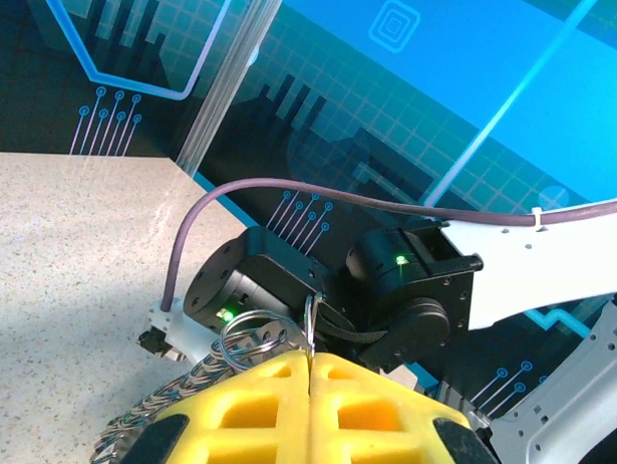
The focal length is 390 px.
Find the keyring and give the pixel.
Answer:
[253,337]

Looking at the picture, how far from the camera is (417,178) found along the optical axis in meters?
0.72

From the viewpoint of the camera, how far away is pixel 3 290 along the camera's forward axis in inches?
15.89

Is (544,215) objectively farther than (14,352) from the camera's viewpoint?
No

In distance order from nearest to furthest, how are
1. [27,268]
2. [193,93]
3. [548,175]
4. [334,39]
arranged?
[27,268] → [548,175] → [334,39] → [193,93]

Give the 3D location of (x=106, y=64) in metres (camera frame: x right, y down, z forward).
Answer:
(-0.330, -0.273, 0.630)

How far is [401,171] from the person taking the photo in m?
0.73

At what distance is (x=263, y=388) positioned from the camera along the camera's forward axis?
7.3cm

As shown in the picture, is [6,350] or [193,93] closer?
[6,350]

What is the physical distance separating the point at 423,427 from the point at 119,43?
732 mm

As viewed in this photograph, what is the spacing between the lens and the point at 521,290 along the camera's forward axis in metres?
0.24

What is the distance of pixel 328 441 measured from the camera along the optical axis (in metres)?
0.06

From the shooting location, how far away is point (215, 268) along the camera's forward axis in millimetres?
243

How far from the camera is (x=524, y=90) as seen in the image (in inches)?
24.74

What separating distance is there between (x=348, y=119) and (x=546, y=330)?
516 mm

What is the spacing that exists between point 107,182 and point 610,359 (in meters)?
0.72

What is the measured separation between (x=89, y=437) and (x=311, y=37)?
2.425 ft

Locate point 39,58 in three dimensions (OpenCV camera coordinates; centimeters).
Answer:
(-38.3, -24.6, 54.6)
